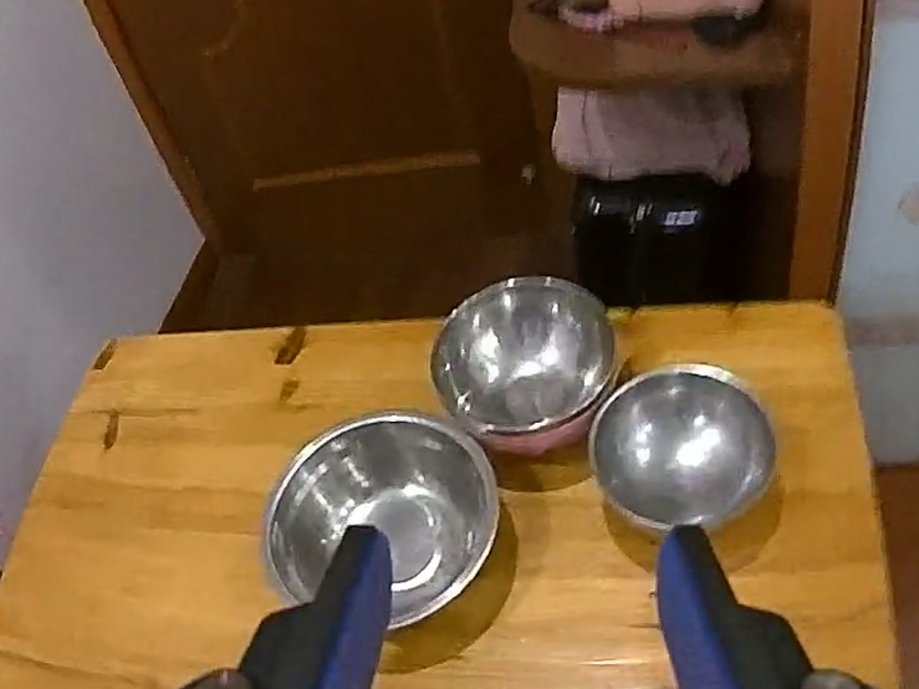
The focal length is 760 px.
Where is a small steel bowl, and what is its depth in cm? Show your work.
Pixel: (682, 447)
Edge pixels: (589, 456), (774, 438)
Span in the image = sqrt((774 - 589)^2 + (456 - 438)^2) = 186 px
True span ≈ 11.0 cm
Distance = focal length * true span / span in the image = 760 * 11.0 / 186 = 44.9 cm
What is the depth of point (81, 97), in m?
1.288
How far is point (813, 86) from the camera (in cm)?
63.8
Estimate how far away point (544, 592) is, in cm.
44.6
